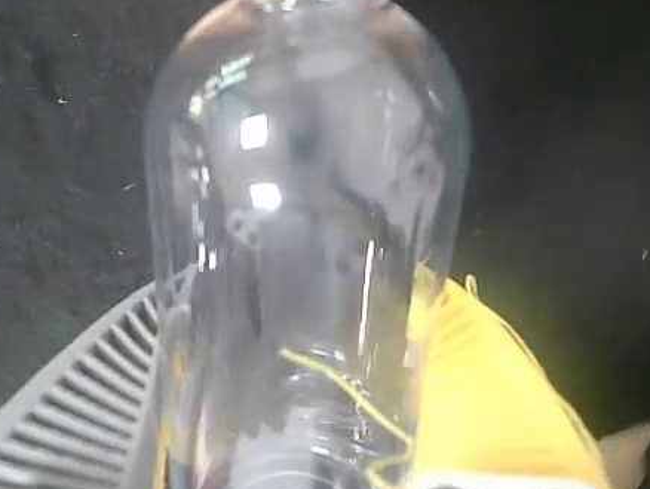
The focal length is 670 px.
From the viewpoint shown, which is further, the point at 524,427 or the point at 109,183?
the point at 109,183

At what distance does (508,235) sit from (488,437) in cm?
7.8

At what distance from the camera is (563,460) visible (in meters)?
0.110

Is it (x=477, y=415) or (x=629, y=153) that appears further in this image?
(x=629, y=153)

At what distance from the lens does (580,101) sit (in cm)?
16.9

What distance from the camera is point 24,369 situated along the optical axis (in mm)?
213

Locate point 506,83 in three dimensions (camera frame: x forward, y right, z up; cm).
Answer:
(17.0, 4.6, 4.0)

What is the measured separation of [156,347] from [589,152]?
11.6 centimetres

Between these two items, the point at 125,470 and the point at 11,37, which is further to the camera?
the point at 11,37

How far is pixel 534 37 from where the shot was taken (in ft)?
0.543

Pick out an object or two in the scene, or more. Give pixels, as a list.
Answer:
- clear bottle (303, 217)

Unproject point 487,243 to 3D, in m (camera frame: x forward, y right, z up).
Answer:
(0.184, 0.043, 0.001)

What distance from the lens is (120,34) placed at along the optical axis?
0.176 metres

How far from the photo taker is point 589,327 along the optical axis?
0.189m

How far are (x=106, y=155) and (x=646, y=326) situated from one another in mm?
155

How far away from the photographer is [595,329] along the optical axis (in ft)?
0.621

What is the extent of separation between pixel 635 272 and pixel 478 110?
2.36 inches

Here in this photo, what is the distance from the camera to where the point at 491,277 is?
0.614 ft
